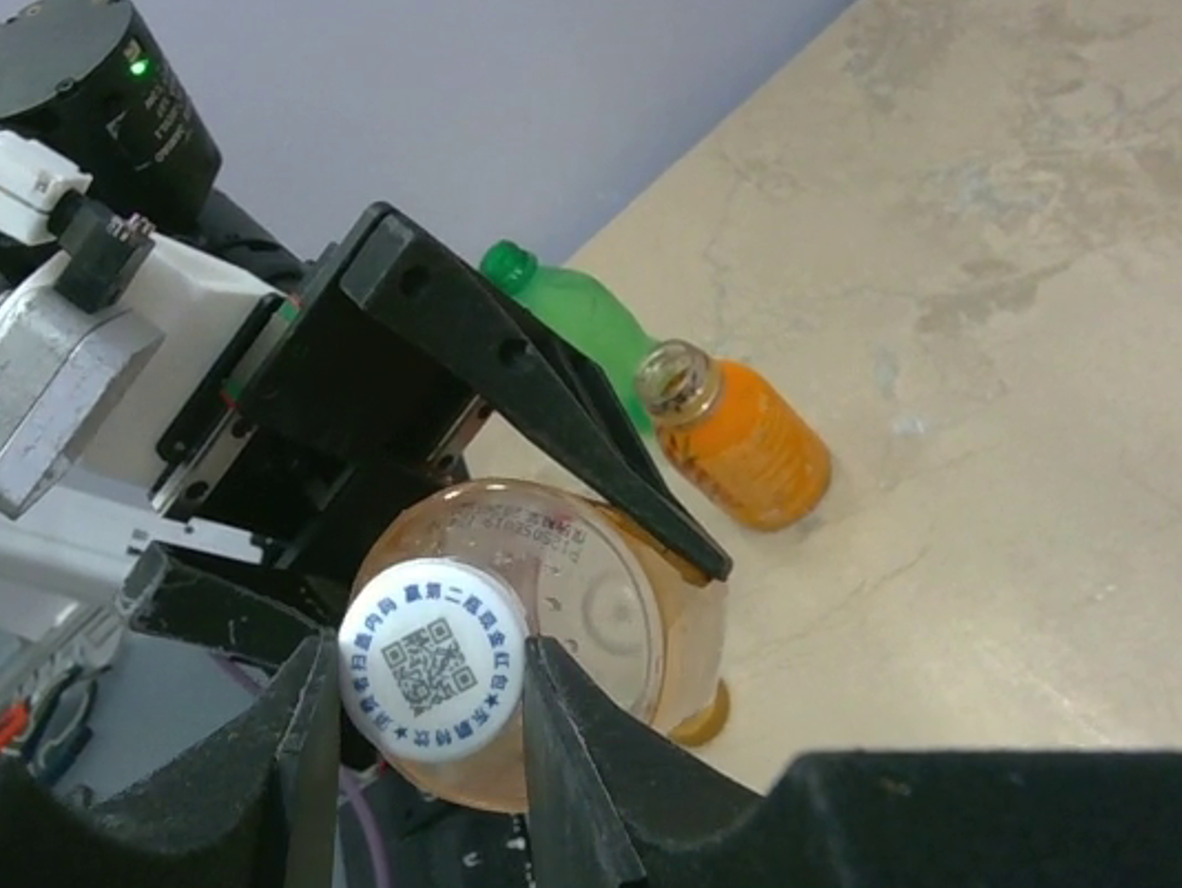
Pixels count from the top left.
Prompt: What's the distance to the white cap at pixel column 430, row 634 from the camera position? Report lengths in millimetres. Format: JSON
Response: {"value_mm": 142}

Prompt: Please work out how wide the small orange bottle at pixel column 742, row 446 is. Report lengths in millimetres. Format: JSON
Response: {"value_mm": 58}

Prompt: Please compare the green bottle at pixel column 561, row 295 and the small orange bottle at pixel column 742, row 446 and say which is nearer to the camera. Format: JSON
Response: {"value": "small orange bottle"}

